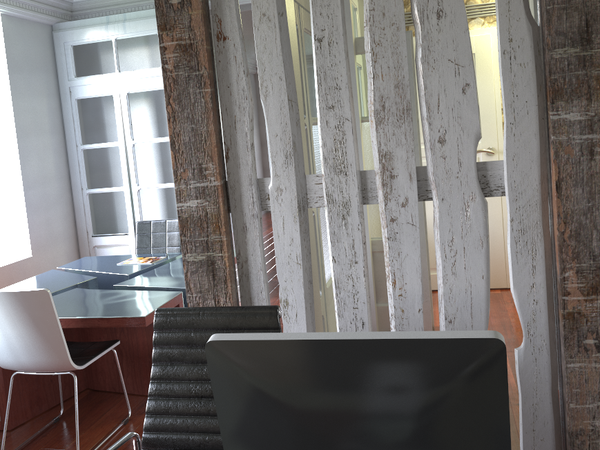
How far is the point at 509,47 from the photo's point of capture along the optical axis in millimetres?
1915

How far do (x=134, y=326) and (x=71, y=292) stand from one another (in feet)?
2.99

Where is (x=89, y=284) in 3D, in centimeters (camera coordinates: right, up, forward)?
(-147, -41, 429)

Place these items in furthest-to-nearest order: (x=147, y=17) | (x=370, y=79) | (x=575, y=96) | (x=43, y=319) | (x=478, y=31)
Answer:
(x=147, y=17)
(x=478, y=31)
(x=43, y=319)
(x=370, y=79)
(x=575, y=96)

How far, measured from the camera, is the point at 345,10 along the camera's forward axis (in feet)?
13.6

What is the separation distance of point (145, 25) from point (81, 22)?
2.22 feet

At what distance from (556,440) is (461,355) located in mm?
1403

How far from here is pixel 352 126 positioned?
2.07 m

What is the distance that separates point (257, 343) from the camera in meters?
1.02

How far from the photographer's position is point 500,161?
1996 millimetres

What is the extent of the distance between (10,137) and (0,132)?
0.11 metres

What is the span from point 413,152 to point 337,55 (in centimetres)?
42

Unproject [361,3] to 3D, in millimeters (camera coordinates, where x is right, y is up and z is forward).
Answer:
(539, 1938, 5249)

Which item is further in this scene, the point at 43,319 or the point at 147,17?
the point at 147,17

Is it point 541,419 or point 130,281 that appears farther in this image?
point 130,281

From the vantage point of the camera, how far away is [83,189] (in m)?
5.91

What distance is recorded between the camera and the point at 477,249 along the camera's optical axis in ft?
6.71

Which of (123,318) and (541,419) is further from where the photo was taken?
(123,318)

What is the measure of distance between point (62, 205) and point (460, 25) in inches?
189

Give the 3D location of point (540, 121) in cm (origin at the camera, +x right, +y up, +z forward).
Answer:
(77, 33, 194)

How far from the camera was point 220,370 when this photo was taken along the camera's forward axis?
1046 millimetres

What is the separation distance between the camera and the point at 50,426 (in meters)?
3.59

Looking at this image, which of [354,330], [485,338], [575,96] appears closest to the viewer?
[485,338]
